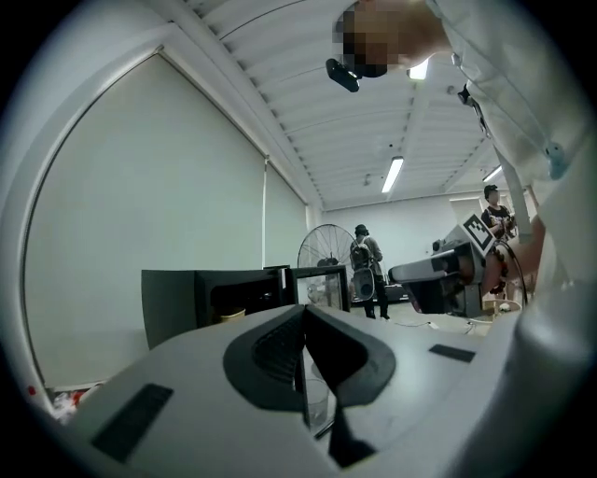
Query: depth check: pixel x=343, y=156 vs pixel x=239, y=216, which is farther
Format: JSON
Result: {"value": "pixel x=343, y=156"}
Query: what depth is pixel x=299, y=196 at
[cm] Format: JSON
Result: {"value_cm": 299}
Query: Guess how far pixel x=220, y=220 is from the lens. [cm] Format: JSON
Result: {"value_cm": 107}
